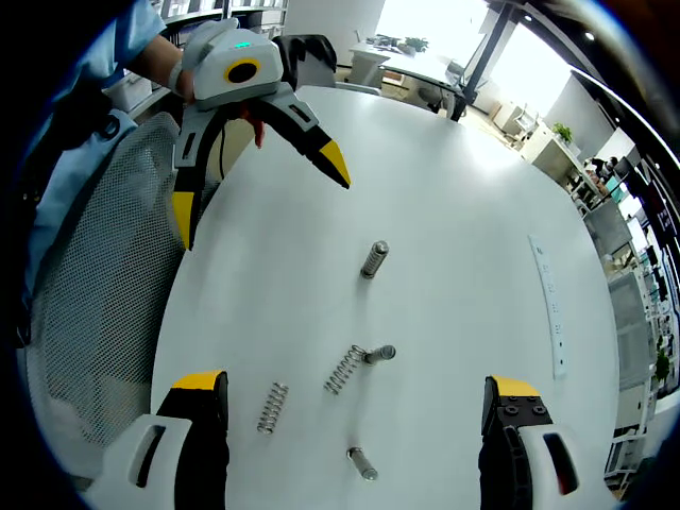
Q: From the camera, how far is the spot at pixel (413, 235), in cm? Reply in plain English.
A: The camera sees the spot at pixel (413, 235) at a depth of 28.9cm.
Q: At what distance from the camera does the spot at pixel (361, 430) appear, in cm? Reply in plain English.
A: From the lens, the spot at pixel (361, 430) is about 17.8cm away.
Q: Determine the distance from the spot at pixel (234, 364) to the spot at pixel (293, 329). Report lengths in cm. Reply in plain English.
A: In the real scene, the spot at pixel (234, 364) and the spot at pixel (293, 329) are separated by 7.1cm, point to point.
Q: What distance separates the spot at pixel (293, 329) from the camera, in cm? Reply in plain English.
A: The photo places the spot at pixel (293, 329) at a depth of 21.1cm.
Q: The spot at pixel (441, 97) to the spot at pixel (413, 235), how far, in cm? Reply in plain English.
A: The 3D distance between the spot at pixel (441, 97) and the spot at pixel (413, 235) comes to 244.9cm.
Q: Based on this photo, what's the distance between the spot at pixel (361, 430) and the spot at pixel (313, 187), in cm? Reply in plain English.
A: Straight-line distance, the spot at pixel (361, 430) to the spot at pixel (313, 187): 30.1cm.
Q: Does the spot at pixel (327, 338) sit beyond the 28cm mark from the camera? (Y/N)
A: N
